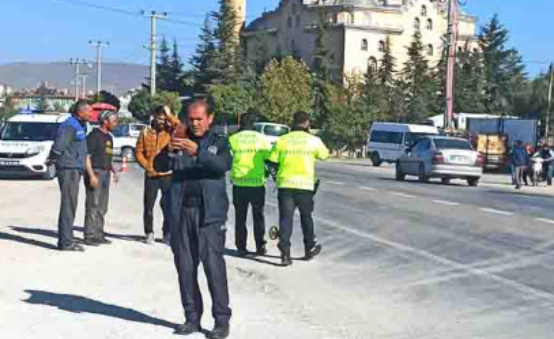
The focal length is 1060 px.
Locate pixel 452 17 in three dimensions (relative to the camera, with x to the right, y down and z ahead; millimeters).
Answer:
(10640, -9253, 63962)

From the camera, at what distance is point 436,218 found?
2035 cm

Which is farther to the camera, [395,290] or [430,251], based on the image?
[430,251]

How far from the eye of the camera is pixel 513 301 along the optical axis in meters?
10.8

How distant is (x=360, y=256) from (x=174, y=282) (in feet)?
12.3

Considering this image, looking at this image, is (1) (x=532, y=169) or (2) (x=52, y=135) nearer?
(2) (x=52, y=135)

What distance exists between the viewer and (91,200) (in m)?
14.6

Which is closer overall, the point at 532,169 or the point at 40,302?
the point at 40,302

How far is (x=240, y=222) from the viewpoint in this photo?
14339mm

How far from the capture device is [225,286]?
8474 mm

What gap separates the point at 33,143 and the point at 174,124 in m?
20.7

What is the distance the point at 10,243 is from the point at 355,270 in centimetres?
487

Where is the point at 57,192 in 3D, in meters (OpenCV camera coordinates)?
(-5.15, 0.55, 25.47)

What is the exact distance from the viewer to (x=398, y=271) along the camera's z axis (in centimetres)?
1319

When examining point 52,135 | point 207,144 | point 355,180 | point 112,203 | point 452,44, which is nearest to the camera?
point 207,144

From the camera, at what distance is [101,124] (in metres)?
15.1

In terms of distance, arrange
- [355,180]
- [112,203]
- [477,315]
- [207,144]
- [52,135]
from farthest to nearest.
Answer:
[355,180], [52,135], [112,203], [477,315], [207,144]

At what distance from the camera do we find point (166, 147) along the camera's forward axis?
8646 mm

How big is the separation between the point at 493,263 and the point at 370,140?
153 ft

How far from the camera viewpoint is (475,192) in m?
30.5

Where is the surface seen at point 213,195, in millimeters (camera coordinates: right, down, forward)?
(-497, 202, 8351)

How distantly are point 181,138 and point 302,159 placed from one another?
482 cm

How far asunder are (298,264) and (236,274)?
1.36 metres
